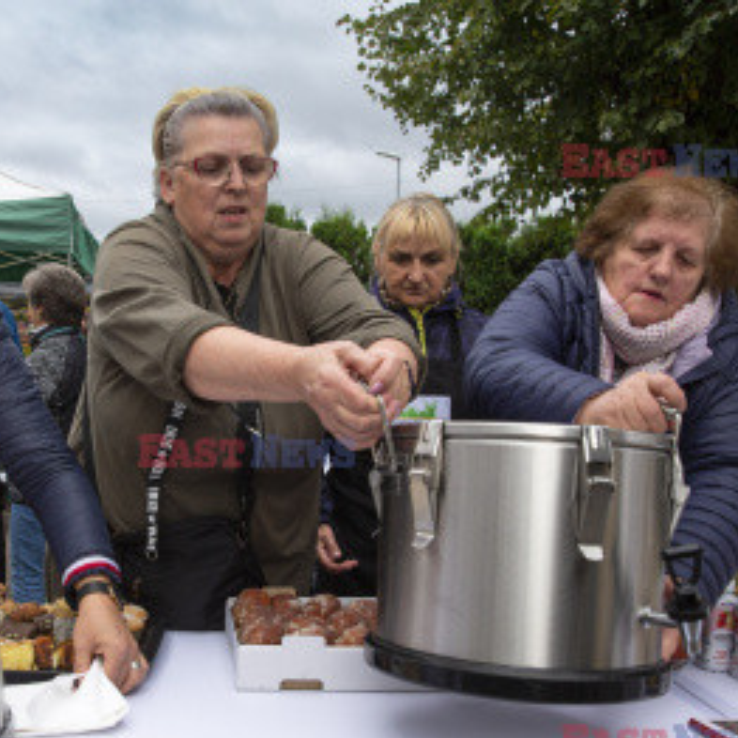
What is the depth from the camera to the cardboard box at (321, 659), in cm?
148.5
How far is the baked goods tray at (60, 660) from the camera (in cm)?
162.0
